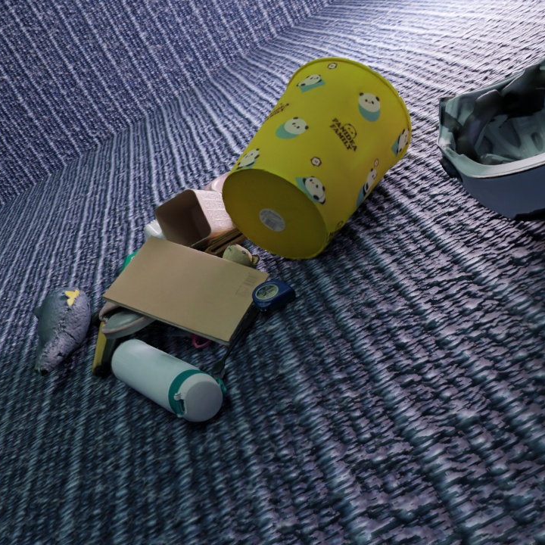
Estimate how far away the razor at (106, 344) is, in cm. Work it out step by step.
Edge pixels: (112, 303), (101, 376)
Real span across the line of sight ~ 12.4 cm
Apparent span = sqrt((112 - 101)**2 + (376 - 303)**2) = 74 px
Focal length ~ 690 px
Distance from the camera = focal length * real span / apparent span = 690 * 12.4 / 74 = 115.6 cm
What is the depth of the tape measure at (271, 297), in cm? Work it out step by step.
Edge pixels: (254, 305), (289, 285)
Real span across the line of sight ~ 5.8 cm
Apparent span = sqrt((289 - 254)**2 + (305 - 285)**2) = 40 px
Distance from the camera = focal length * real span / apparent span = 690 * 5.8 / 40 = 100.0 cm
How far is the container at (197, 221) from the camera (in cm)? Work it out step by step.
Edge pixels: (164, 237), (225, 208)
Real span across the line of sight ~ 11.7 cm
Apparent span = sqrt((225 - 164)**2 + (237 - 208)**2) = 68 px
Distance from the camera = focal length * real span / apparent span = 690 * 11.7 / 68 = 118.7 cm
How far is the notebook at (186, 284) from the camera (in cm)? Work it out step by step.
Edge pixels: (127, 265), (248, 308)
Real span across the line of sight ~ 19.5 cm
Apparent span = sqrt((248 - 127)**2 + (308 - 265)**2) = 128 px
Distance from the camera = focal length * real span / apparent span = 690 * 19.5 / 128 = 105.1 cm
